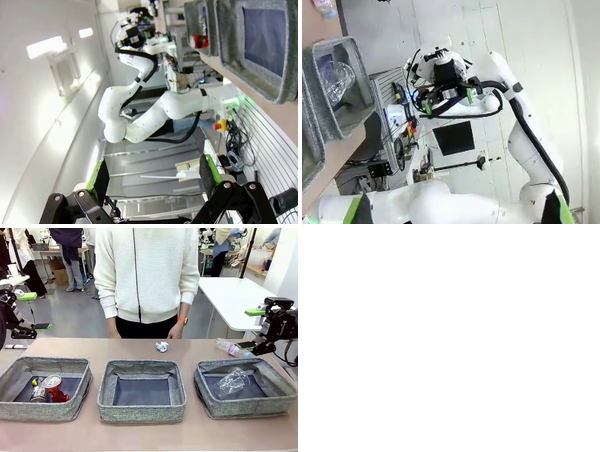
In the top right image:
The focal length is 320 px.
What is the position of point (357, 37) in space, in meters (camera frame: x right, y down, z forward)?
(-1.069, -0.855, 3.464)

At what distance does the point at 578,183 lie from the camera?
12.035 ft

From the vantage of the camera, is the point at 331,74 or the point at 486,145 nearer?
the point at 331,74

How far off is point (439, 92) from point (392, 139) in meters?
1.31

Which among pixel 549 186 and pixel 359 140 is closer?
pixel 549 186

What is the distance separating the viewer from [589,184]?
3.52 m

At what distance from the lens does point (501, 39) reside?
131.29 inches

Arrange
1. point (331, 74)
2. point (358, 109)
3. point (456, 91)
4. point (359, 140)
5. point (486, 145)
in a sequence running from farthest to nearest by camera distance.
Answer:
point (486, 145)
point (359, 140)
point (358, 109)
point (331, 74)
point (456, 91)

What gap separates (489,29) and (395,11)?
1038 millimetres

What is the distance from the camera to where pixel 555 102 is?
11.313 feet

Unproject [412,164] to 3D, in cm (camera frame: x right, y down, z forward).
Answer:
(-26.7, 37.5, 220.8)

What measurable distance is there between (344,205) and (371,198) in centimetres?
9.1

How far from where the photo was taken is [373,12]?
3.35 meters

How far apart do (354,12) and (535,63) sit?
2.11 m

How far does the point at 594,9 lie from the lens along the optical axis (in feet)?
8.68

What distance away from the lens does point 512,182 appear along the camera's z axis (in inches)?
145.46

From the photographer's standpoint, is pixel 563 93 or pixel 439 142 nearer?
pixel 439 142

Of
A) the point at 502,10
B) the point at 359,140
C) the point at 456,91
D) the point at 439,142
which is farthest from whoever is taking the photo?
the point at 502,10

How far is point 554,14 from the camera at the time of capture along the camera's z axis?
324.0cm

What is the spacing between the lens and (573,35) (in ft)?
10.68

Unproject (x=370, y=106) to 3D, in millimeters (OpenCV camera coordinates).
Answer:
(-235, -16, 906)

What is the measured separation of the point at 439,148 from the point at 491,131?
67.2 cm

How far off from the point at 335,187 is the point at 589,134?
3.03 m
